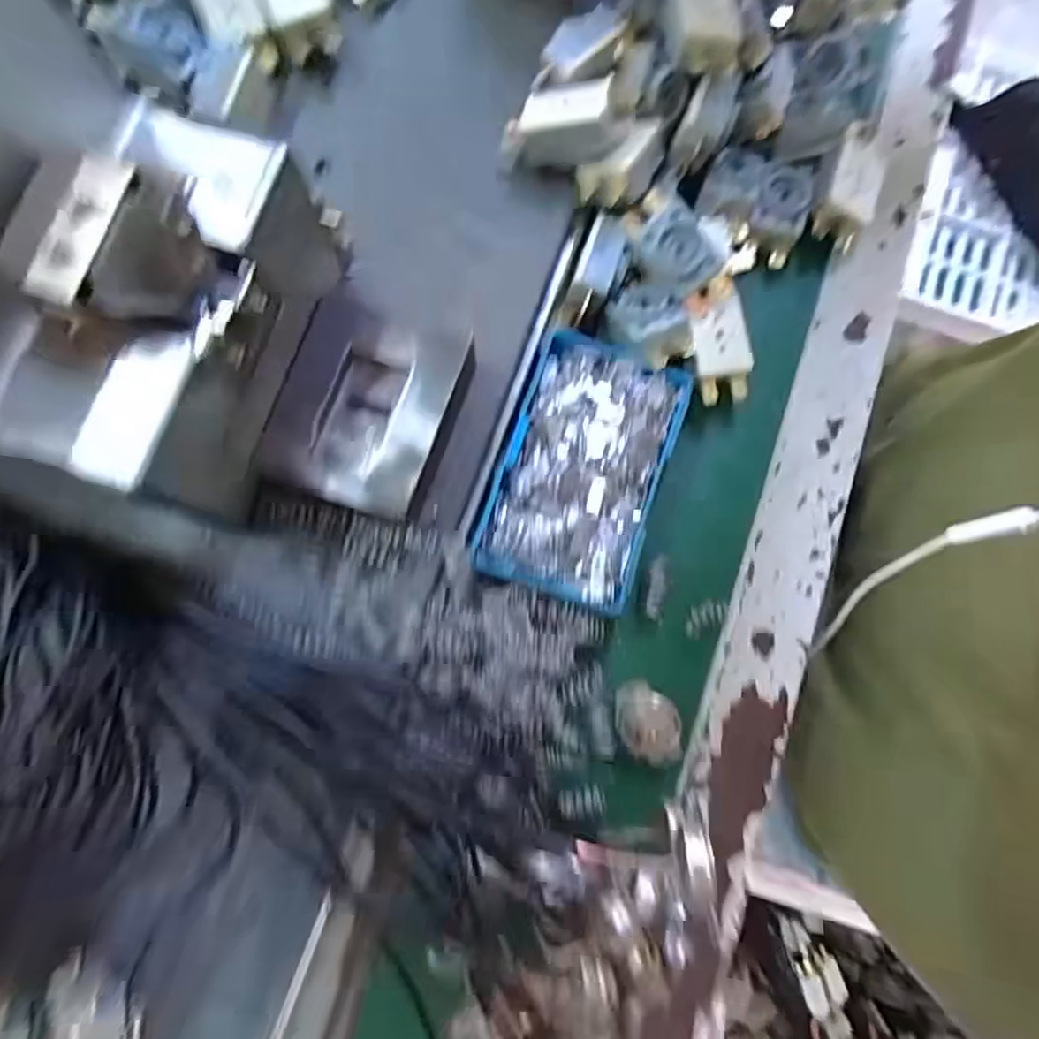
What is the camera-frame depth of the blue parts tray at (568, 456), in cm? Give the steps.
Edge pixels: (622, 350), (539, 592)
True size parallel to the image plane ≈ 11.5 cm
Size in pixels = √((622 - 539)² + (592 - 350)²) = 256 px
Focal length ≈ 640 px
Distance from the camera = focal length · true size / size in pixels = 640 · 11.5 / 256 = 28.8 cm
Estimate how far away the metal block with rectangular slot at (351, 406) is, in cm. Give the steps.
Edge pixels: (392, 317), (328, 503)
True size parallel to the image plane ≈ 8.3 cm
Size in pixels = √((392 - 328)² + (503 - 317)²) = 197 px
Distance from the camera = focal length · true size / size in pixels = 640 · 8.3 / 197 = 27.0 cm
